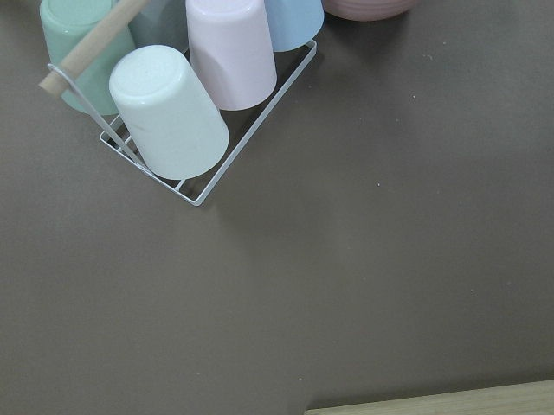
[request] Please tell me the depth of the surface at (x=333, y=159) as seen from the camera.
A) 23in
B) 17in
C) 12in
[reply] B) 17in
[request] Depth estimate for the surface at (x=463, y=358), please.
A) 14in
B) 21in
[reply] A) 14in
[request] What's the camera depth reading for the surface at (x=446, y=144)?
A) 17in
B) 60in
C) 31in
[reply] A) 17in
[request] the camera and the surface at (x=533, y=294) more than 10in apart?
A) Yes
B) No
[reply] A) Yes
